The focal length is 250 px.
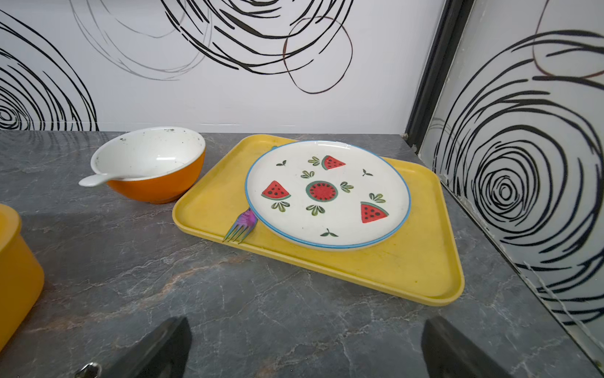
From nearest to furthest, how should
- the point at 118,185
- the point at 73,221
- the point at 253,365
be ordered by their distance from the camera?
the point at 253,365
the point at 118,185
the point at 73,221

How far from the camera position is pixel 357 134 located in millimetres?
484

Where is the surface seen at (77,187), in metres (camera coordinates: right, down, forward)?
(-0.288, -0.001, 0.320)

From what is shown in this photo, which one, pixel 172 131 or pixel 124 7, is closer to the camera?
pixel 172 131

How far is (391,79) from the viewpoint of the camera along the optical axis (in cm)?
46.3

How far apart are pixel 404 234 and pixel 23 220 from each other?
0.423 meters

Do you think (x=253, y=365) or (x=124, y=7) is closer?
(x=253, y=365)

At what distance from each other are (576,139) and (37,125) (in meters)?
0.793

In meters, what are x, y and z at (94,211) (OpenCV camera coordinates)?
(-0.241, 0.025, 0.290)

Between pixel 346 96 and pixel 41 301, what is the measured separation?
477 millimetres

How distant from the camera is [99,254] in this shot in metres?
0.246

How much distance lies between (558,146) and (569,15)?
0.128m

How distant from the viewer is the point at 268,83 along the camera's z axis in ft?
1.480

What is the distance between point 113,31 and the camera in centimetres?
39.3

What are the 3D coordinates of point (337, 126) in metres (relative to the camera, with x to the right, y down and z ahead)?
(0.072, -0.119, 0.500)

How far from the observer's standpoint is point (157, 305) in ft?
0.691

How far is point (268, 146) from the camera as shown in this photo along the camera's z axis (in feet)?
1.374

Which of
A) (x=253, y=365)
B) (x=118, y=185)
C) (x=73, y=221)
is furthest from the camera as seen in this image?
(x=73, y=221)

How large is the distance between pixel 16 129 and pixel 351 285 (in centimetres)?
63.2

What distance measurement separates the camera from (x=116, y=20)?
0.386 metres

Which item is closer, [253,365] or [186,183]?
[253,365]

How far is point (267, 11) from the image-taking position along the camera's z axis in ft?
1.299

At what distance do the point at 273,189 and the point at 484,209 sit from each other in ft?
1.033
